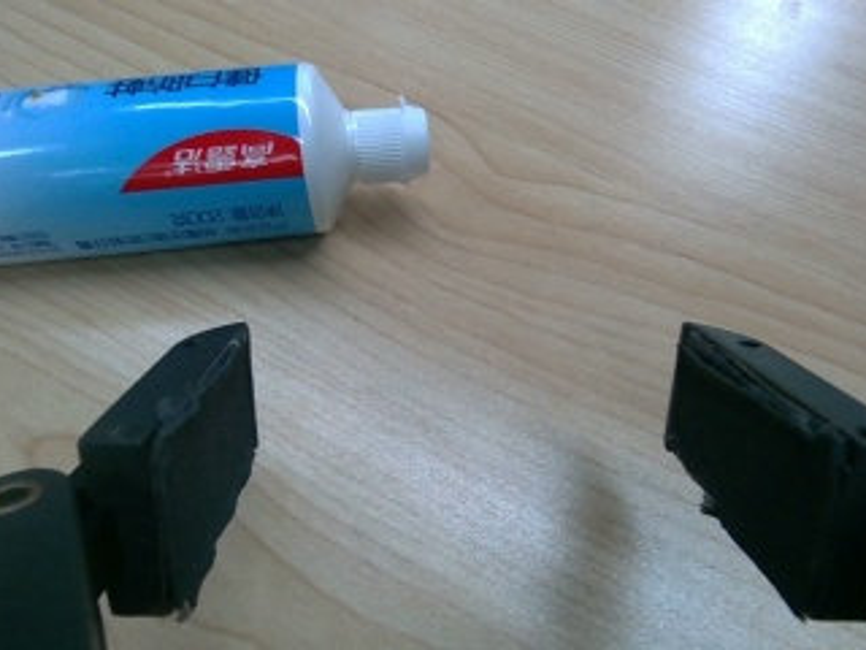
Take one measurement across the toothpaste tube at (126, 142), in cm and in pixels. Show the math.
Actual size ≈ 3.6 cm
Edges: (121, 79), (137, 251)
Size in pixels = √((137 - 121)² + (251 - 79)²) = 173 px
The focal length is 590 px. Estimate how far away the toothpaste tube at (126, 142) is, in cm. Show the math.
Depth = focal length · actual size / size in pixels = 590 · 3.6 / 173 = 12.3 cm
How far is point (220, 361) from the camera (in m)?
0.08
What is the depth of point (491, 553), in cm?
11.2
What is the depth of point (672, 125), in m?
0.17
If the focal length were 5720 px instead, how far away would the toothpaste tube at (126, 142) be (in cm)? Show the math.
Depth = focal length · actual size / size in pixels = 5720 · 3.6 / 173 = 119.0 cm
